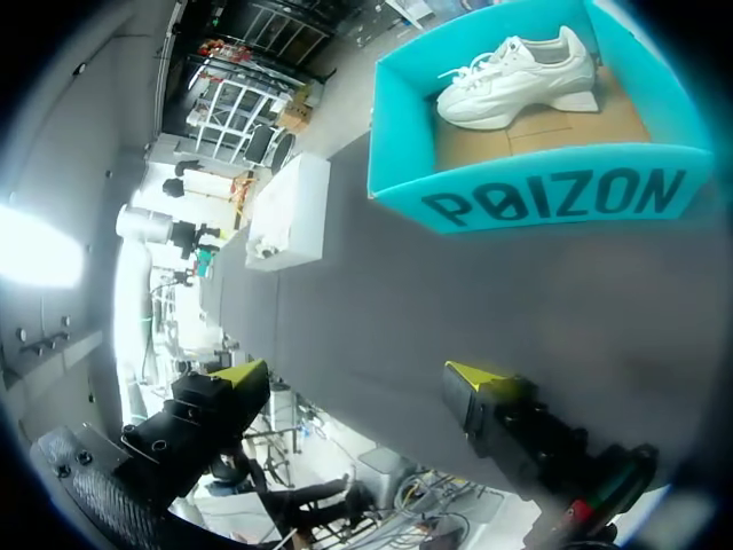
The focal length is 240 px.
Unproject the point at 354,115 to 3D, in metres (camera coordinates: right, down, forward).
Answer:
(-0.044, -1.609, 2.004)

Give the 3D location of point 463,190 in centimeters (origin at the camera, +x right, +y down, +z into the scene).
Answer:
(10.2, -8.5, 21.0)

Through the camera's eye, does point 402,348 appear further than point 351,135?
No

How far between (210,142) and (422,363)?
222.33 inches

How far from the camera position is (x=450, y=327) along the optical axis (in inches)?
13.16

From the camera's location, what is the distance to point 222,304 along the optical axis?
165.2cm

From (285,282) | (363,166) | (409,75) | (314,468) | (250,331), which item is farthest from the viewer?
(314,468)

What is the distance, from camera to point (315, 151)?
2490 mm

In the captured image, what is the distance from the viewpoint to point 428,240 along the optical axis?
14.94 inches

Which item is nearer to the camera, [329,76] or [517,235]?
[517,235]

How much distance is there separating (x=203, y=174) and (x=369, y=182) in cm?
518.7

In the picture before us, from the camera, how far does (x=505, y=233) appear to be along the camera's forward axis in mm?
282

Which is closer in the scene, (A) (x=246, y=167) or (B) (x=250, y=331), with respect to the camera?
(B) (x=250, y=331)

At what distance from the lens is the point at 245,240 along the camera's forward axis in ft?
4.120

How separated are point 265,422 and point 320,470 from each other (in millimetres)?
718

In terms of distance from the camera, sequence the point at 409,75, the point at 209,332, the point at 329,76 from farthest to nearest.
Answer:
the point at 209,332 → the point at 329,76 → the point at 409,75

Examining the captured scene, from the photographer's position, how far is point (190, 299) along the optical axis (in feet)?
11.741

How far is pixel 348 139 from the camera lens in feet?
6.588

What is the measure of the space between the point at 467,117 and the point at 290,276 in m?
0.647

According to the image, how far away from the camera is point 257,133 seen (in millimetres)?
1641

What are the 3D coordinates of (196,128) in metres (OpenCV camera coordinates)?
(-3.366, -3.092, 3.451)

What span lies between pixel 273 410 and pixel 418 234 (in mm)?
2094

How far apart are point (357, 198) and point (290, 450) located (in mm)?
2811
